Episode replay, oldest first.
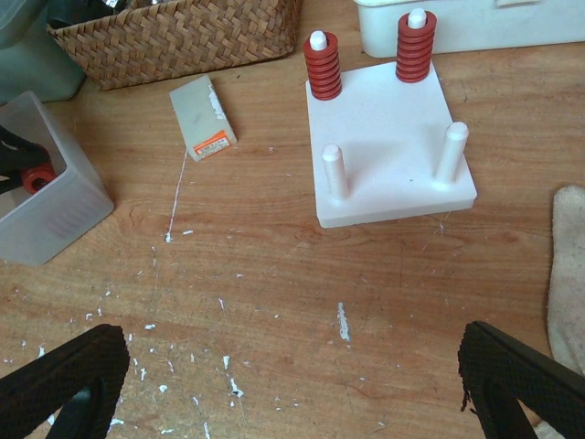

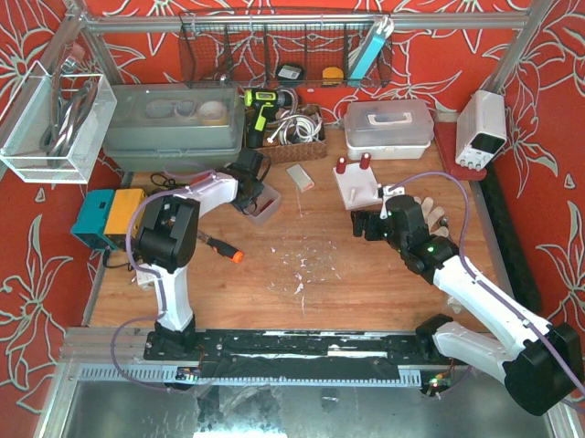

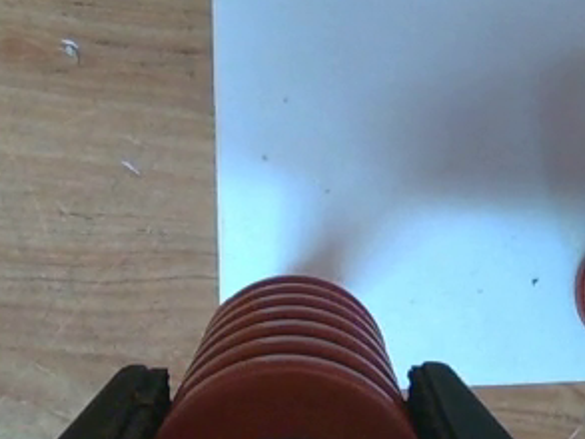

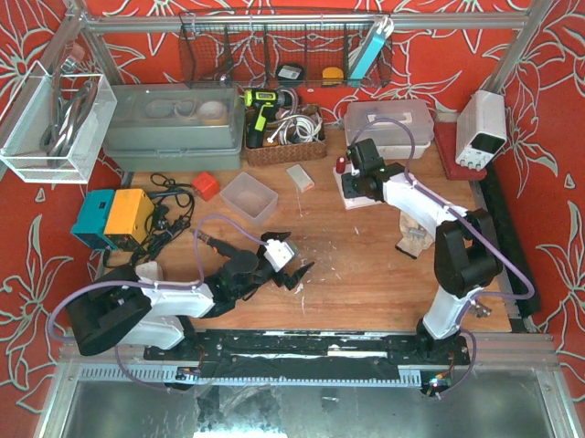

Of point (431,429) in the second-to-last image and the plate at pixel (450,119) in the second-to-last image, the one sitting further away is the plate at pixel (450,119) in the second-to-last image.
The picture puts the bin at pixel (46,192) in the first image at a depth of 11.3 in.
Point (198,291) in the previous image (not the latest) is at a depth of 8.1 in.
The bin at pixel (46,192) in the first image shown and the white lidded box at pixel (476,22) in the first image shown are 15.6 in apart.
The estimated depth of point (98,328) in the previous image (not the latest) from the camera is 8.1 in.
